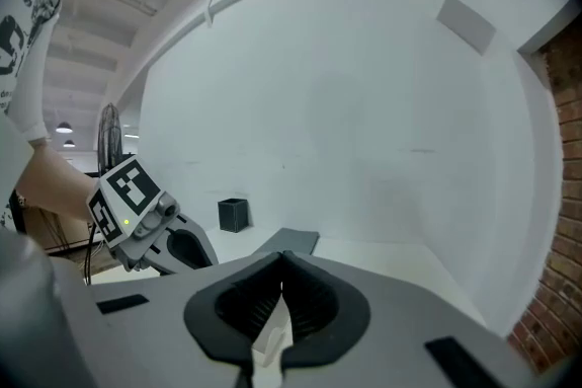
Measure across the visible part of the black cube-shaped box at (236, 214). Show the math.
Physical size: about 13.1 cm
Edges: (219, 216), (249, 213)
Apparent size = sqrt((249 - 219)^2 + (216 - 213)^2) = 30 px
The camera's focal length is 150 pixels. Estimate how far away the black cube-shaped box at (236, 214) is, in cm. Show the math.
Distance from the camera = focal length * physical size / apparent size = 150 * 13.1 / 30 = 65.5 cm
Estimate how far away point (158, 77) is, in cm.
110.8
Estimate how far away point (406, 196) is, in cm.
42.1
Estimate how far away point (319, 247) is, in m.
0.466
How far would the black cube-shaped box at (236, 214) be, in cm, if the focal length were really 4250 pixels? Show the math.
Distance from the camera = focal length * physical size / apparent size = 4250 * 13.1 / 30 = 1855.8 cm
